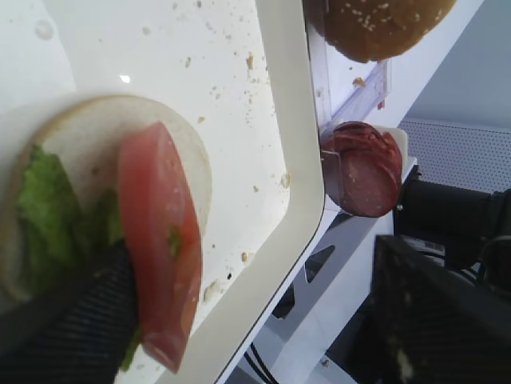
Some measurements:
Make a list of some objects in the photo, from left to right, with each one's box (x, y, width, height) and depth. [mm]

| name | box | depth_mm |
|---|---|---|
| white bread slice | [0, 95, 212, 207] | 133 |
| white tray | [0, 0, 324, 382] | 189 |
| green lettuce leaf | [17, 146, 65, 122] | 113 |
| sliced salami | [322, 122, 80, 95] | 270 |

